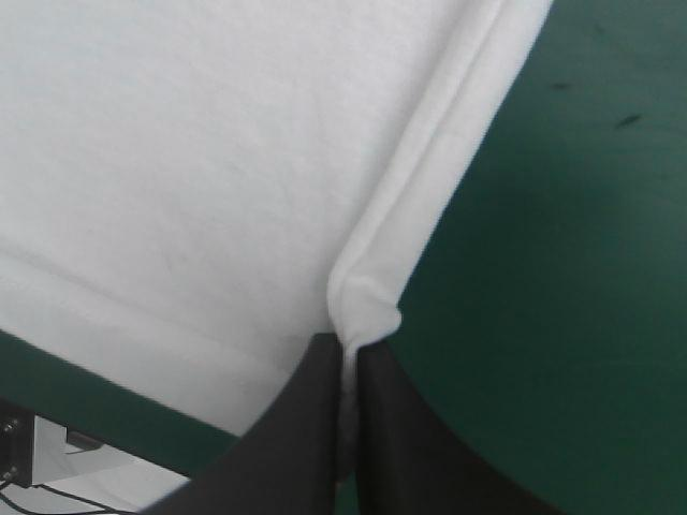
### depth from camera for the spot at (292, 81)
13.7 cm

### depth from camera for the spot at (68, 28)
14.3 cm

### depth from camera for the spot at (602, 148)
13.3 cm

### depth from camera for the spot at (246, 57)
13.7 cm

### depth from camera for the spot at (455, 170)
13.5 cm

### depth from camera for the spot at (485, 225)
14.6 cm

